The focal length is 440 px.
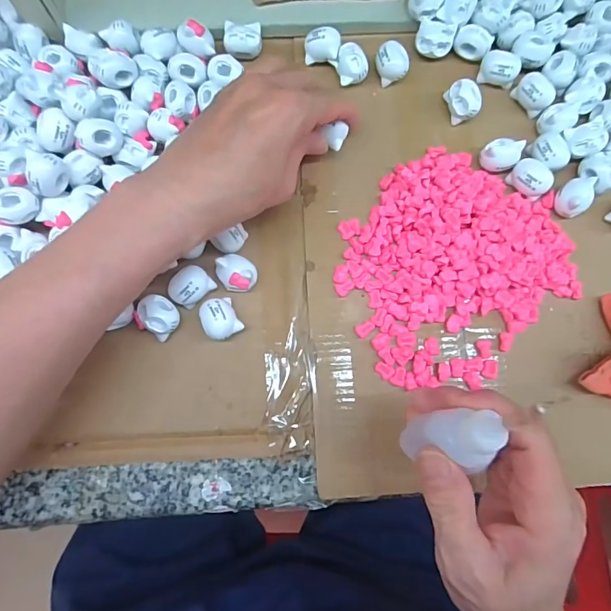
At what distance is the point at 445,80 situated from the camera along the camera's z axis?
1.039 feet

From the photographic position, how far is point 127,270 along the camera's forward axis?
8.16 inches

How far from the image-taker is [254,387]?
27.5 centimetres

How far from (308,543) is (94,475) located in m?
0.241

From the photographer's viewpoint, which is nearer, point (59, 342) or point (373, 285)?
point (59, 342)

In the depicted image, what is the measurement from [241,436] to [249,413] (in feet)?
0.048

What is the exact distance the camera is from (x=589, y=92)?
0.972 ft

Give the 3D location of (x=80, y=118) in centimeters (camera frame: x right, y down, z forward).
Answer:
(-13.6, -11.3, 26.6)

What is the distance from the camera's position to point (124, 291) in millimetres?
213

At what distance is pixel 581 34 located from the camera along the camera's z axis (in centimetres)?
30.5

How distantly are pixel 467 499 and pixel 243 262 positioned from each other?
0.574 ft

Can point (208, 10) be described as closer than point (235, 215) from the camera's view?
No

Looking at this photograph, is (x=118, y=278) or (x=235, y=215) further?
(x=235, y=215)

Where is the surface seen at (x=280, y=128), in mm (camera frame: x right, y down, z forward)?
(-13, -90, 225)

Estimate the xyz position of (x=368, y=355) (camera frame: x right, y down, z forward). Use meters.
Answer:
(0.039, 0.031, 0.275)

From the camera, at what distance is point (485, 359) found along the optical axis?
27.8 centimetres

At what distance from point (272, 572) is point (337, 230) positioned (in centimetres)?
29.2

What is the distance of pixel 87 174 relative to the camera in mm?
276

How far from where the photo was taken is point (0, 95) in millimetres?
281

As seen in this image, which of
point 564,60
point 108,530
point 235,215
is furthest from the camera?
point 108,530

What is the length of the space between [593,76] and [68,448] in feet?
1.354

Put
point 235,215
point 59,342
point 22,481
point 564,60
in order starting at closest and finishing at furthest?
point 59,342 < point 235,215 < point 22,481 < point 564,60

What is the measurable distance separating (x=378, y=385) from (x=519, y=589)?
12.0 centimetres
